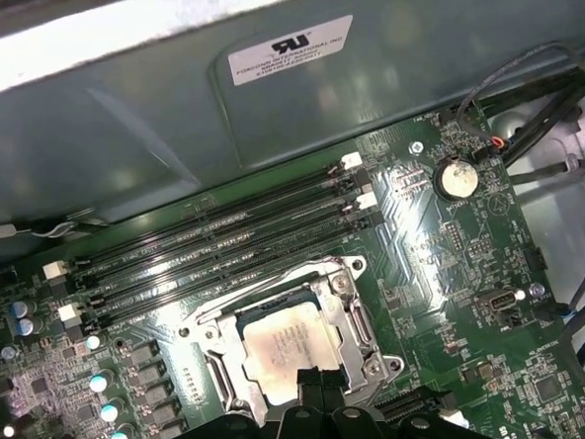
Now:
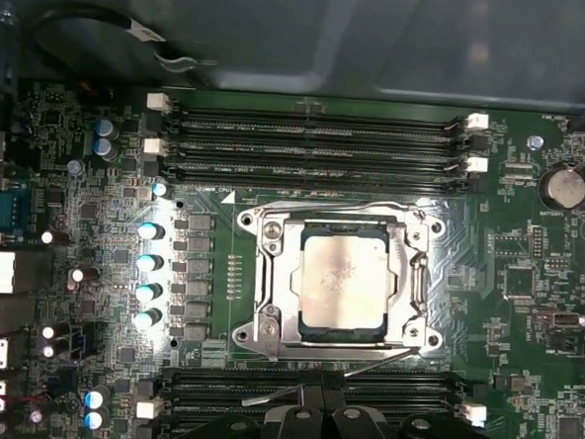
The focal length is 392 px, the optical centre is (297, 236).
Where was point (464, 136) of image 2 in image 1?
[346, 177]
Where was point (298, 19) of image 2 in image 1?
[135, 169]
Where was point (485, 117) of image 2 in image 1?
[356, 154]
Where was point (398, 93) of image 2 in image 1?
[272, 161]
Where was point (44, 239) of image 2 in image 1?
[7, 434]
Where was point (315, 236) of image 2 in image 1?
[250, 323]
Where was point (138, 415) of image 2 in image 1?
out of view
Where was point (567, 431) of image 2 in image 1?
[547, 391]
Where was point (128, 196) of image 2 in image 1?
[70, 356]
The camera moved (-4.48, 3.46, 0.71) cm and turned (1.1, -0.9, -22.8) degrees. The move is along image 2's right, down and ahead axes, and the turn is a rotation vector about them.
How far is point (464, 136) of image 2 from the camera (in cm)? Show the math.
In image 1: (346, 177)
Lens distortion: small
With the camera's turn undone = (346, 177) rotated by (-1.1, 0.9, 22.8) degrees = (370, 209)
Shift in x = 370 - 464 = -94 px
Pixels from centre = 370 - 297 = 73 px
Depth = (focal length · move right - pixels from centre · move ahead) / shift = (392 · (-4.48) - 73 · 0.71) / (-94) = (-1756.16 - 51.83) / (-94) = -1807.99 / (-94) = 19.2 cm
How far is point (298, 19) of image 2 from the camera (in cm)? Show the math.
In image 1: (135, 169)
Lens distortion: small
With the camera's turn undone = (135, 169) rotated by (-1.1, 0.9, 22.8) degrees = (179, 121)
Shift in x = 179 - 298 = -119 px
Pixels from centre = 179 - 297 = -118 px
Depth = (focal length · move right - pixels from centre · move ahead) / shift = (392 · (-4.48) - (-118) · 0.71) / (-119) = (-1756.16 - (-83.78)) / (-119) = -1672.38 / (-119) = 14.1 cm
